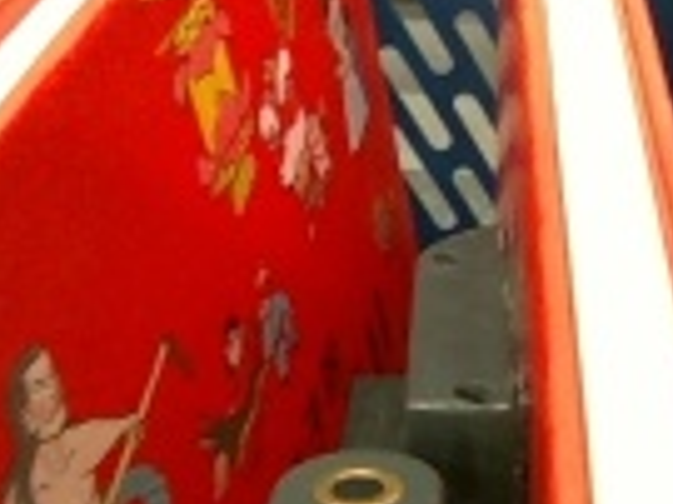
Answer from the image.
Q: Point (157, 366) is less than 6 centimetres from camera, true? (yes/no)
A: No
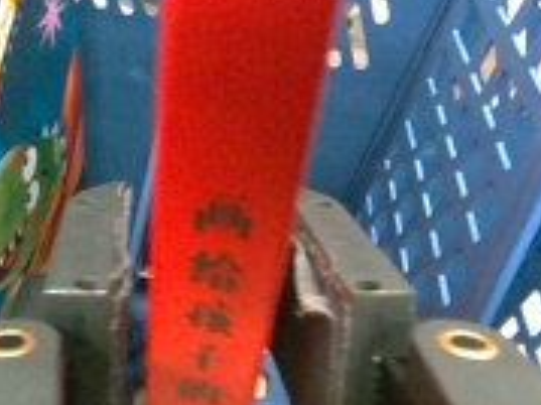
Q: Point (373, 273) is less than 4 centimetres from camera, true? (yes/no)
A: No
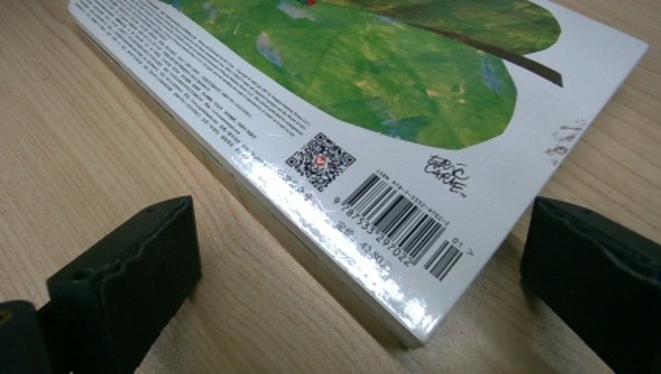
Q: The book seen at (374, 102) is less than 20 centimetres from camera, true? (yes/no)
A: Yes
